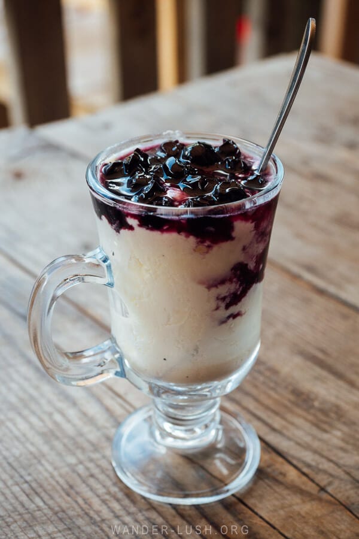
The estimated depth of the dark berry topping at (183, 175) from the camera is 15.7 inches.
The estimated depth of the glass rim from the camera is 14.7 inches.
The estimated depth of the glass mug from the camera is 15.9 inches.
The estimated depth of the spot at (283, 451) from the camera is 17.5 inches.
The estimated depth of the blueberry at (201, 154) from the camera is 16.1 inches.
The estimated depth of the metal spoon from the camera is 15.6 inches.
Relative to the camera, the spot at (268, 341) sits at a depth of 20.2 inches.
The spot at (2, 334) has a depth from the camera of 20.3 inches.
